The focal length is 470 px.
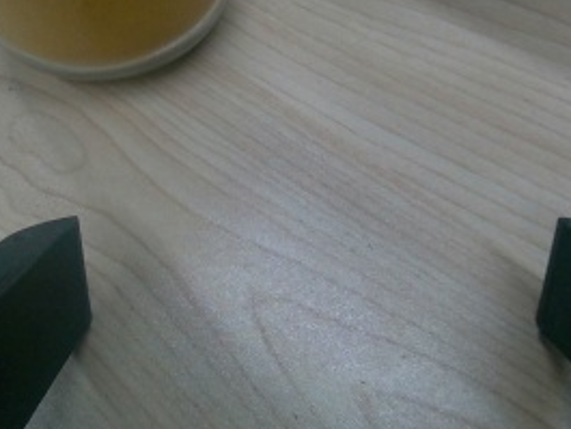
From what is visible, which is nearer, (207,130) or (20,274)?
(20,274)

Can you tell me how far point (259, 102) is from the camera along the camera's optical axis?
0.156m

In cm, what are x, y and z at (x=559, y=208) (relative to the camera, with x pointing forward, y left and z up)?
(14.1, -8.1, 0.2)

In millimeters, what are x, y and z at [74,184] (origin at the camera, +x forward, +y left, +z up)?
(141, 65, 9)

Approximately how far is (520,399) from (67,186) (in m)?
0.137

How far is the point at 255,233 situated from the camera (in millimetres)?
135

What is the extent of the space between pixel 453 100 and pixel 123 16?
10.8 centimetres

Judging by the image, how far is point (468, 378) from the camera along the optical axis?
0.119 metres

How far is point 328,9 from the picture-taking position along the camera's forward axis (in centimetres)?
17.6

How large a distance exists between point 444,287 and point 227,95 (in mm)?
91

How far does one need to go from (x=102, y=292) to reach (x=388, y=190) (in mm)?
87

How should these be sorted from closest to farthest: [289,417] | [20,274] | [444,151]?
1. [20,274]
2. [289,417]
3. [444,151]

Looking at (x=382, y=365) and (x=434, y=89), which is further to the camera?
(x=434, y=89)

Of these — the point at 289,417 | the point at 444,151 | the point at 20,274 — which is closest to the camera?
the point at 20,274

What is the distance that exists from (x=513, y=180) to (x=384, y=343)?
66 millimetres

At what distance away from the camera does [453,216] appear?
0.139 meters

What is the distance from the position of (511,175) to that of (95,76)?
0.448 ft

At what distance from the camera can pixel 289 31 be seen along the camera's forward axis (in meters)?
0.170

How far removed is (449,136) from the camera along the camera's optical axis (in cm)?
15.1

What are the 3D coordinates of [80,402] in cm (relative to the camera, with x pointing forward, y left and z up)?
(10.7, 4.7, -4.3)

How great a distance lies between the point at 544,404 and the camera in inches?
4.62

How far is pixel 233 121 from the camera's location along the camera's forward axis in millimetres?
152

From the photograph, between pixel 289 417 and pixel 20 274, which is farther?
pixel 289 417
